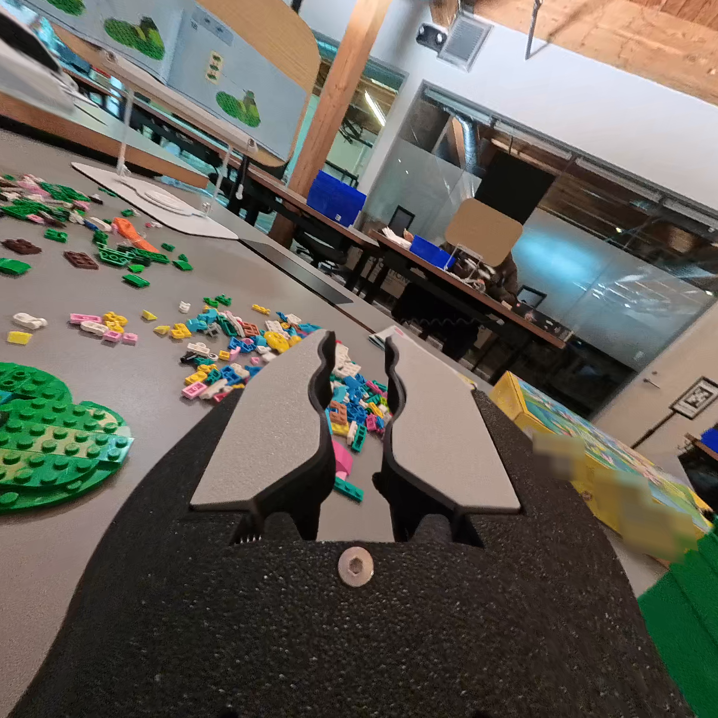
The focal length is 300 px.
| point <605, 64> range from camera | 2.791 m |
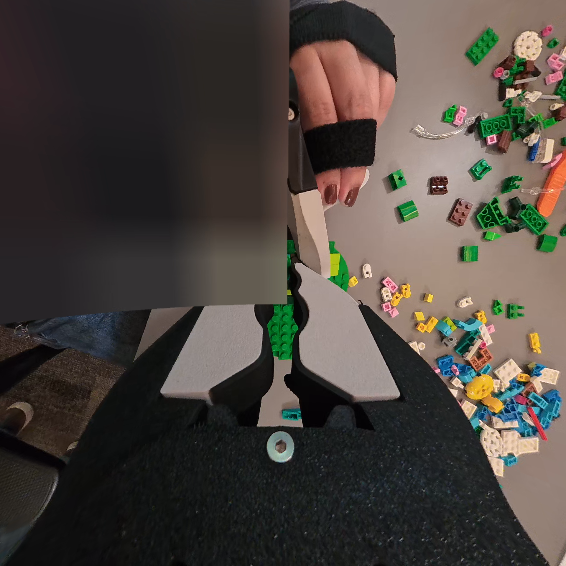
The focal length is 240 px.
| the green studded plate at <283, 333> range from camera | 0.176 m |
